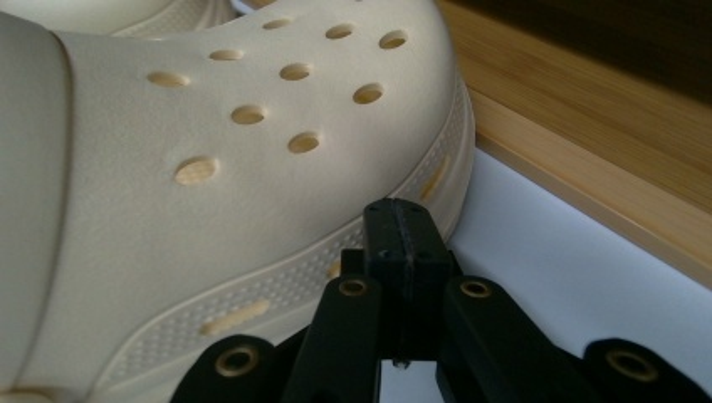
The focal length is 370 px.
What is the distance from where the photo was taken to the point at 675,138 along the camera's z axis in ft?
0.48

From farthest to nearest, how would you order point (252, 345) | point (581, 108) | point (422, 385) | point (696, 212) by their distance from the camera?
point (581, 108) > point (696, 212) > point (422, 385) > point (252, 345)

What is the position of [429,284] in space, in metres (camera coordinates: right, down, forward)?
(0.015, 0.017, 0.074)

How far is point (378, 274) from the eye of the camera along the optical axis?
2.92 inches

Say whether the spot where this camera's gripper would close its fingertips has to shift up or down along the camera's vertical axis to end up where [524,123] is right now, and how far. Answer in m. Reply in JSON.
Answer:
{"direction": "up", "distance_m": 0.040}

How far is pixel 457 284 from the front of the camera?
0.232 ft

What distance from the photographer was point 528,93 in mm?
172

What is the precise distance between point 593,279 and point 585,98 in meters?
0.09

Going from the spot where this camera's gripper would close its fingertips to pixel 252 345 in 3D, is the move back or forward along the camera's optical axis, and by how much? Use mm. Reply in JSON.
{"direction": "back", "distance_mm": 53}

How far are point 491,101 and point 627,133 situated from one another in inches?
2.24

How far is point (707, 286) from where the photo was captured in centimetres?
12.0

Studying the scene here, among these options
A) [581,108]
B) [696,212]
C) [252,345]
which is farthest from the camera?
[581,108]

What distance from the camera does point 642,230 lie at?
0.13 metres

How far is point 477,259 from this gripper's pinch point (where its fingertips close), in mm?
48

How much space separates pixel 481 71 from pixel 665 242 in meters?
0.11

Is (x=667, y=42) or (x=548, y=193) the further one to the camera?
(x=667, y=42)

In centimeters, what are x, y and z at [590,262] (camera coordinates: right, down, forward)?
(8.5, 2.2, 13.1)

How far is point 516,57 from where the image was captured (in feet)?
0.61

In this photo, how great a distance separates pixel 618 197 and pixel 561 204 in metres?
0.02

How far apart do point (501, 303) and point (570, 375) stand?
0.056 ft

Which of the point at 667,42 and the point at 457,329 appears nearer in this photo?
the point at 457,329

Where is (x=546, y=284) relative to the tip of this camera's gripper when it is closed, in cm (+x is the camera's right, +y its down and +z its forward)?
(5.9, 2.3, 1.7)

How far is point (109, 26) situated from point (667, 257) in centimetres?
24.8

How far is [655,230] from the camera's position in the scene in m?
0.12

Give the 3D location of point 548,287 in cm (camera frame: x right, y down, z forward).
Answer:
(6.8, 3.1, 12.9)

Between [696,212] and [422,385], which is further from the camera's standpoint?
[696,212]

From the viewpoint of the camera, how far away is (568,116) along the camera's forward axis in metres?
0.16
